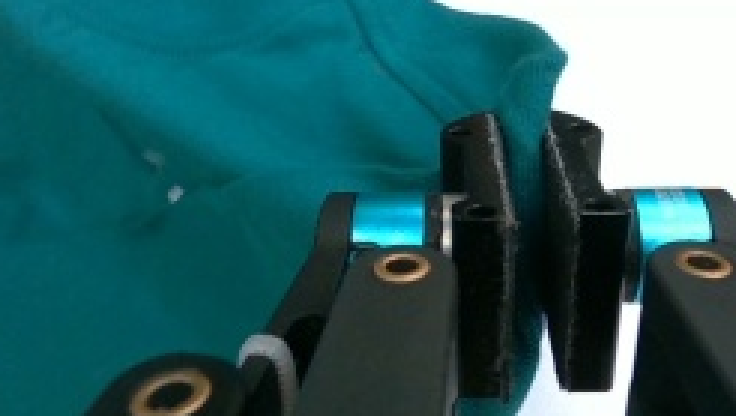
Prompt: Which is farther out, the spot at (438, 315) or the spot at (611, 4)?
Response: spot at (611, 4)

Prompt: Quick one: depth of the spot at (611, 148)? Report lengths in cm. Just the number.
Response: 27.2

Prompt: Quick one: how much further out is the spot at (97, 354) than the spot at (734, 261)? Report lengths in cm. Just the number.
Response: 18.8

Prompt: Tell me the distance between the camera and the spot at (10, 219). Report lengths in cm. Just the number.
Response: 30.1

Prompt: How far does the camera sit from the spot at (641, 157)? Report lengths in cm. Just the number.
Response: 26.5

